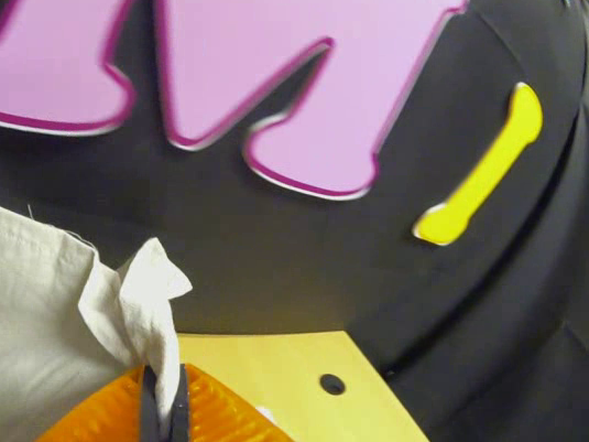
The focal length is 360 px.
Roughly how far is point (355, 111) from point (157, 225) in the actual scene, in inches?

6.5 inches

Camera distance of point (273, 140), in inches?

8.7 inches

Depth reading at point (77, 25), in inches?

4.7 inches

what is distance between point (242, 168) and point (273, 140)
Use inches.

1.1 inches

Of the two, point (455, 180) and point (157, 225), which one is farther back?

point (455, 180)

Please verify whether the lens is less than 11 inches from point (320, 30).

yes

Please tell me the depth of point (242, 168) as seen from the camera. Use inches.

8.9 inches

